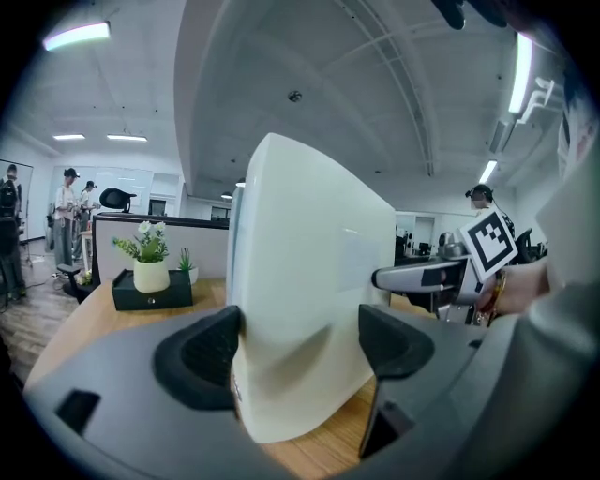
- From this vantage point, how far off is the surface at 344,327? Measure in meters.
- ~0.106 m.
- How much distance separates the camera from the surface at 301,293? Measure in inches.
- ~3.6 in.
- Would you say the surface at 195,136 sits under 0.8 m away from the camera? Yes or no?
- No.
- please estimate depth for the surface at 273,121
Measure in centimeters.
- ~263.7 cm.
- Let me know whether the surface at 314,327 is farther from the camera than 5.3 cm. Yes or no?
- Yes.
